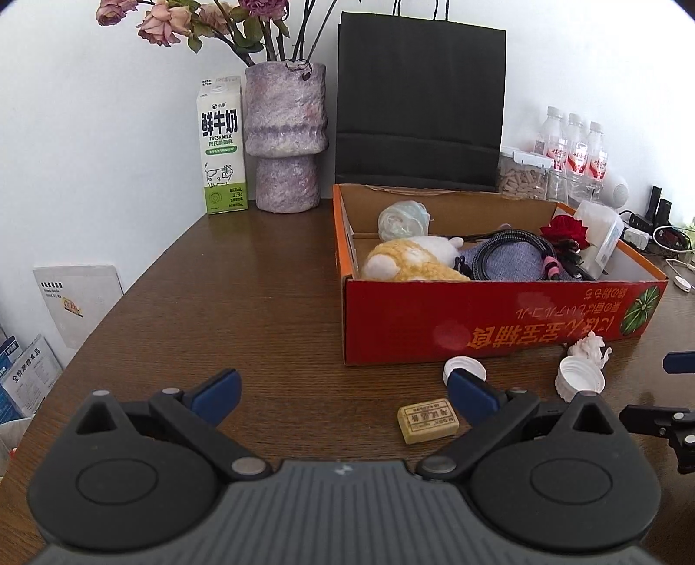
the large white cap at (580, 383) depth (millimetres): 178
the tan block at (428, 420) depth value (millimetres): 170
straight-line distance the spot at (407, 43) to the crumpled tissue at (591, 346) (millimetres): 449
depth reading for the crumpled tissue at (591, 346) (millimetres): 204
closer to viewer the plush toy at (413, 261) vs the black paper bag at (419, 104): plush toy
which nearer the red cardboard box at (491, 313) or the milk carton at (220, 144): red cardboard box
